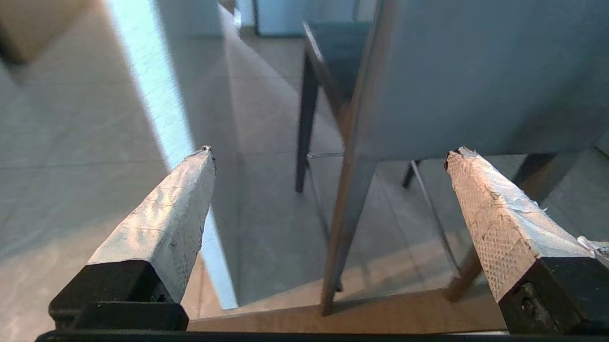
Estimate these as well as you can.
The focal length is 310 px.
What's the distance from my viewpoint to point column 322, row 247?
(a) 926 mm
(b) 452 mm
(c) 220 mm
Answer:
a
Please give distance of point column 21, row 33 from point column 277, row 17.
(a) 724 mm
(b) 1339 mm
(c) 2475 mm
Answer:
b
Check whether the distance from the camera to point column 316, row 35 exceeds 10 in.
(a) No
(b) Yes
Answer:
b
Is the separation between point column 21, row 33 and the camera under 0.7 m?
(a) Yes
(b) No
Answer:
b
